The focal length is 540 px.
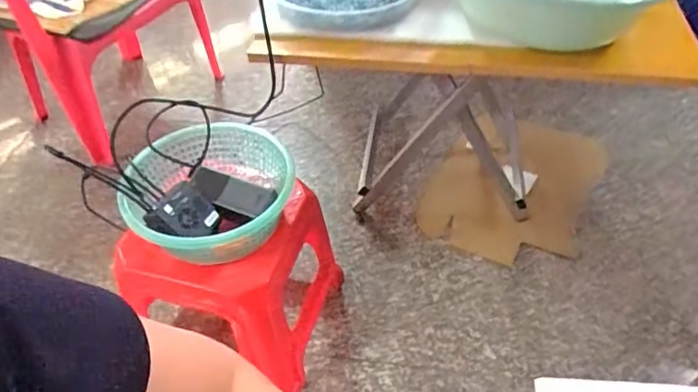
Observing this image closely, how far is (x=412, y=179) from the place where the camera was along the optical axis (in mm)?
1219

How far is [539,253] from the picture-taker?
1161 mm

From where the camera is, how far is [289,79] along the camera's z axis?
5.431 ft

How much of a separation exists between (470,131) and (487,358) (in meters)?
0.696

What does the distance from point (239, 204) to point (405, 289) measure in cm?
43.5

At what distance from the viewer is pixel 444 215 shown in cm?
124.7

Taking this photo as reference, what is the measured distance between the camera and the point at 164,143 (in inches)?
33.98

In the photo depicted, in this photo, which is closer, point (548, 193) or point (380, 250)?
point (380, 250)

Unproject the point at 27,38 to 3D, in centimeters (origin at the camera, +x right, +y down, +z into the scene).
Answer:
(-68.6, -33.7, 115.5)

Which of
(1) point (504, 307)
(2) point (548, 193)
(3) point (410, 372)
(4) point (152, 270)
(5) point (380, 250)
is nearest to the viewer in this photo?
(4) point (152, 270)

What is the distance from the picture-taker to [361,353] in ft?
3.208

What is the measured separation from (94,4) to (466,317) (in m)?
1.109

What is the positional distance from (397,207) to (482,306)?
304 millimetres

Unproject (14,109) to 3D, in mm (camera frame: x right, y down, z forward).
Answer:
(-1151, -299, 1863)

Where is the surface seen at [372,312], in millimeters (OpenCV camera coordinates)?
(45, 223, 1038)

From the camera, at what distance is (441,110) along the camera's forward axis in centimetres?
104.0

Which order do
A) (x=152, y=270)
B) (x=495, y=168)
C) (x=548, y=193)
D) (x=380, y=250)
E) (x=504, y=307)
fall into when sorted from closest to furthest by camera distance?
(x=152, y=270) → (x=504, y=307) → (x=380, y=250) → (x=495, y=168) → (x=548, y=193)

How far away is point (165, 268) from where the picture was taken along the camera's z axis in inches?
31.29

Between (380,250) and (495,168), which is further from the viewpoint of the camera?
(495,168)

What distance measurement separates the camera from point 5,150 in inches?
59.04

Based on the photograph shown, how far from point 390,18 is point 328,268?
0.514 meters

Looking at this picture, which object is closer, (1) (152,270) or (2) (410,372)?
(1) (152,270)

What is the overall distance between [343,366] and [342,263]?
0.248 m
